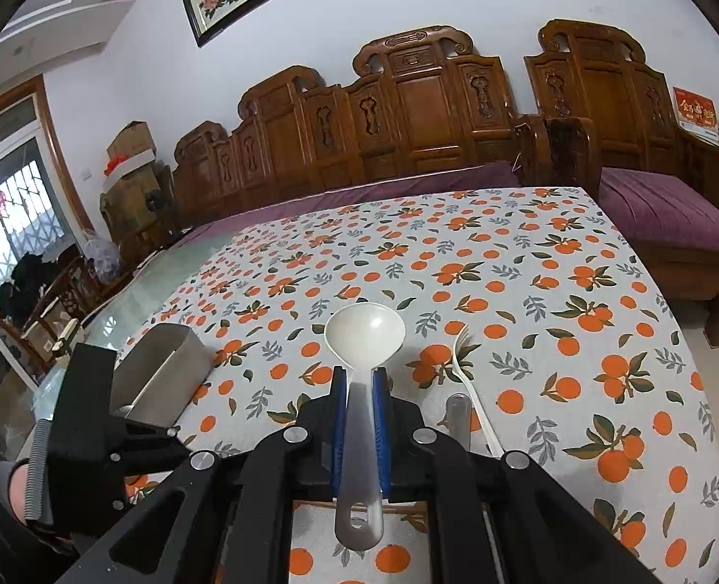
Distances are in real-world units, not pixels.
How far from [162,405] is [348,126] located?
1283 millimetres

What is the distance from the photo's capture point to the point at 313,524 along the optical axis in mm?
156

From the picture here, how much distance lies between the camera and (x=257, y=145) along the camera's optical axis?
55.57 inches

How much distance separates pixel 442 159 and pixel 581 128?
0.673 m

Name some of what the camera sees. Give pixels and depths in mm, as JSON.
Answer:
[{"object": "tablecloth", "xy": [531, 267], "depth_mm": 308}, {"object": "white ladle spoon", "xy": [364, 333], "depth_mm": 203}, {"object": "open steel utensil holder", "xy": [161, 370], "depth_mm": 262}]

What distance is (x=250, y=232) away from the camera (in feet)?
2.456

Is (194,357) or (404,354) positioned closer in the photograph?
(404,354)

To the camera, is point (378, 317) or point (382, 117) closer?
point (378, 317)

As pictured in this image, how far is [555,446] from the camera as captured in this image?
0.495ft

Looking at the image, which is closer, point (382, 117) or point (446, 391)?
point (446, 391)

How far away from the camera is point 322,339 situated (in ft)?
1.035

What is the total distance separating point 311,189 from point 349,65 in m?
0.637

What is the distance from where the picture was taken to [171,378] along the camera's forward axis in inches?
10.68

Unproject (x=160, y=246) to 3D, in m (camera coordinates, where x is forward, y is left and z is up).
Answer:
(1.675, 1.326, 0.314)

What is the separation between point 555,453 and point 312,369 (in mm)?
226

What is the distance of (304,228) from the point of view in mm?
640

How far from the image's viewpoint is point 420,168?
1140 mm

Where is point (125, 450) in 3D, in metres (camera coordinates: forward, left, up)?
(0.136, 0.160, -0.106)
